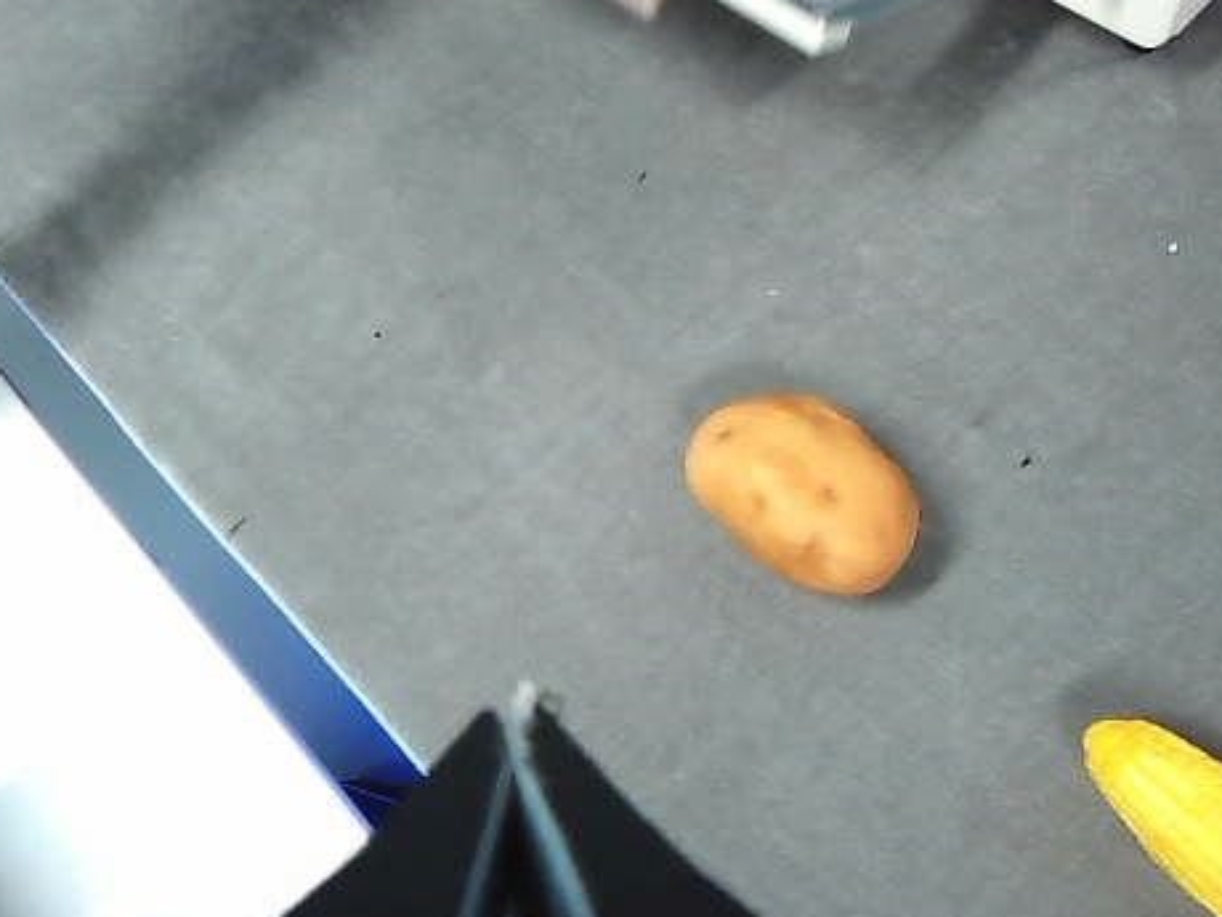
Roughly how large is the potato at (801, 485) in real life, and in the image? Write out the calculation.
Physical size ≈ 8.8 cm
Endpoints: (723, 407), (892, 576)
Apparent size = √((892 - 723)² + (576 - 407)²) = 239 px
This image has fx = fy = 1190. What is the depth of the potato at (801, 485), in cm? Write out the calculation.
Depth = focal length · physical size / apparent size = 1190 · 8.8 / 239 = 43.8 cm
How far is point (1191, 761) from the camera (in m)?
0.389
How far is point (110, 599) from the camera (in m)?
0.521
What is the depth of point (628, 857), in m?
0.095
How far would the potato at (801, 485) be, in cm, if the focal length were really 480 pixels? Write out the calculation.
Depth = focal length · physical size / apparent size = 480 · 8.8 / 239 = 17.7 cm
